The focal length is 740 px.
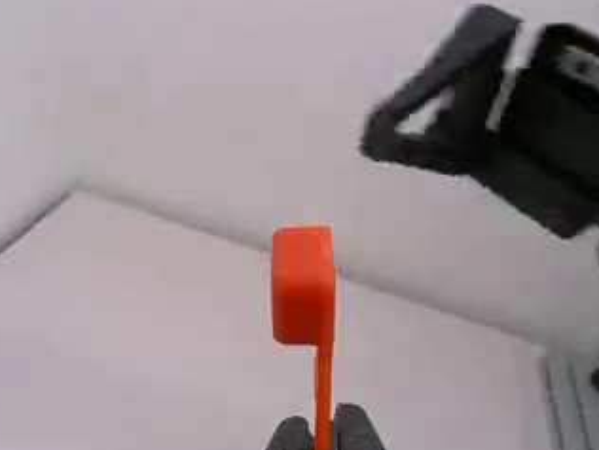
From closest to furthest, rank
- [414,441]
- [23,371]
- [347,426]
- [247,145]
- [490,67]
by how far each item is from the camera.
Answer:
[347,426], [490,67], [23,371], [414,441], [247,145]

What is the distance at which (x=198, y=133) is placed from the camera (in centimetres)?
98.9

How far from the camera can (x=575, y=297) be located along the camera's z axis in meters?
0.979

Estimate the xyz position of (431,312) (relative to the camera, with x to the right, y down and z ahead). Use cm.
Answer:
(18.1, 11.8, 101.9)

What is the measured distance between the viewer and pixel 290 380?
814 mm

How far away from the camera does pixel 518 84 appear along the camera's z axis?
0.282 metres

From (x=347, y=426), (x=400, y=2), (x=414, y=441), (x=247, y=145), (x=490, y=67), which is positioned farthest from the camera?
(x=247, y=145)

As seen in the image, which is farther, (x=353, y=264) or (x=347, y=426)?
(x=353, y=264)

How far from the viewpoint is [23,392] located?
27.47 inches

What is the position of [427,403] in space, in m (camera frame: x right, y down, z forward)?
(0.144, 0.200, 0.842)

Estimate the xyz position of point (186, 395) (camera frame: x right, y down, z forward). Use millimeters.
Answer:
(-112, 169, 751)

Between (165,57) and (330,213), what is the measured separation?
298mm

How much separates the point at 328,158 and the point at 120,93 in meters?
0.291

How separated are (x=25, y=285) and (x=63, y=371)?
0.471ft

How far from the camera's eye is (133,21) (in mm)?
939

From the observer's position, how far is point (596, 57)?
261 millimetres

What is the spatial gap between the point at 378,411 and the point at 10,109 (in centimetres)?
51.8

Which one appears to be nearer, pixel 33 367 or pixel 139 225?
pixel 33 367

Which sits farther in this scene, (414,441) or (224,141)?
(224,141)

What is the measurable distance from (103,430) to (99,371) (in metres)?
0.078

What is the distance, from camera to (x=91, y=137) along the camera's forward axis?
102.3cm

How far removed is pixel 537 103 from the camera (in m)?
0.277
